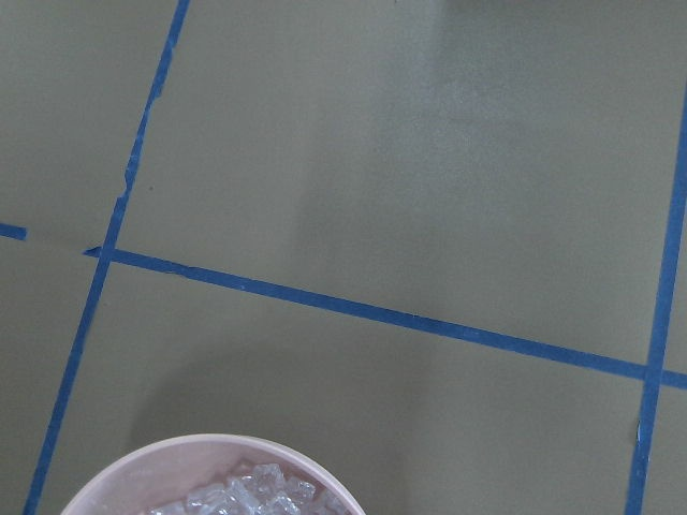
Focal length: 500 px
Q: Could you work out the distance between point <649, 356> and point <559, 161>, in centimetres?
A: 14.9 centimetres.
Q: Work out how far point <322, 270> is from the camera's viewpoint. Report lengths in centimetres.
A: 36.8 centimetres.
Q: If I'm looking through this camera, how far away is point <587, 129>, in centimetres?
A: 36.5 centimetres.
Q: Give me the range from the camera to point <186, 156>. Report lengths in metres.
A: 0.395 metres.
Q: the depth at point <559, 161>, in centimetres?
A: 36.3 centimetres.
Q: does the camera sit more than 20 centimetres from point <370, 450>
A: Yes.
